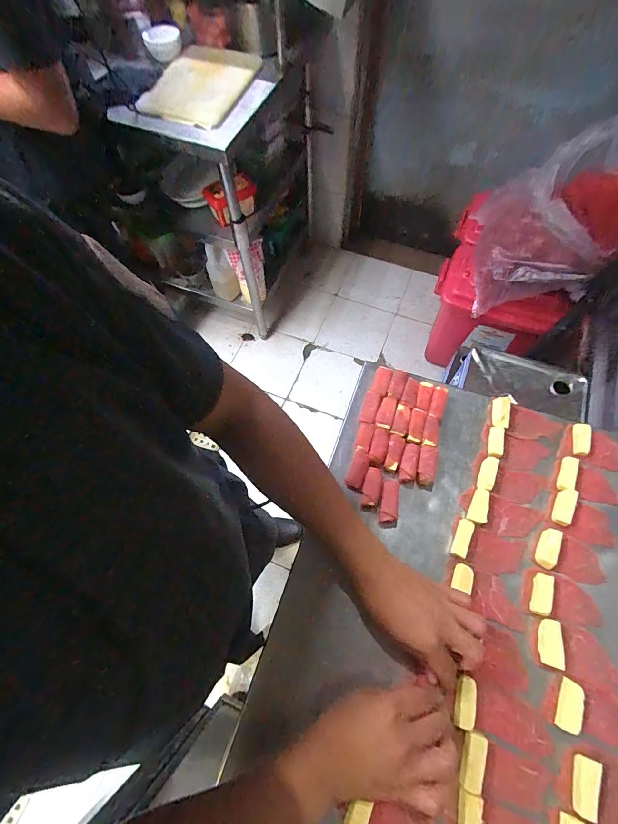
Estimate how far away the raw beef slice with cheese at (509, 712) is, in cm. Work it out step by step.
Opposite edges: (454, 707), (551, 744)
Physical size ~ 11.3 cm
Size in the image = sqrt((551 - 454)**2 + (744 - 707)**2) = 104 px
Focal length ~ 360 px
Depth = focal length * physical size / size in the image = 360 * 11.3 / 104 = 39.1 cm
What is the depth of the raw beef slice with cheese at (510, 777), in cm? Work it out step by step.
Opposite edges: (459, 777), (550, 777)
Physical size ~ 9.4 cm
Size in the image = 550 - 459 = 91 px
Depth = focal length * physical size / size in the image = 360 * 9.4 / 91 = 37.2 cm
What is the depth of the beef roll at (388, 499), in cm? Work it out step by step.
Opposite edges: (389, 478), (387, 525)
Physical size ~ 6.4 cm
Size in the image = sqrt((389 - 387)**2 + (525 - 478)**2) = 47 px
Depth = focal length * physical size / size in the image = 360 * 6.4 / 47 = 49.0 cm
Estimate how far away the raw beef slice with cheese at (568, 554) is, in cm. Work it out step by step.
Opposite edges: (534, 549), (603, 574)
Physical size ~ 9.3 cm
Size in the image = sqrt((603 - 534)**2 + (574 - 549)**2) = 73 px
Depth = focal length * physical size / size in the image = 360 * 9.3 / 73 = 45.9 cm
